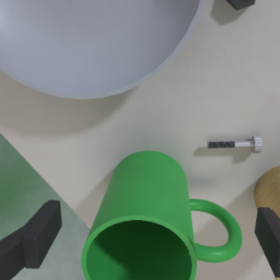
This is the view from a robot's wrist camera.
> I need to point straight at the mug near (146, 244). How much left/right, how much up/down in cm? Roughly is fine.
1 centimetre to the left, then 8 centimetres down
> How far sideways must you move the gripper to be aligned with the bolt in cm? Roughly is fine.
6 centimetres to the right
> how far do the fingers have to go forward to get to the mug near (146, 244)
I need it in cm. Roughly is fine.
9 centimetres
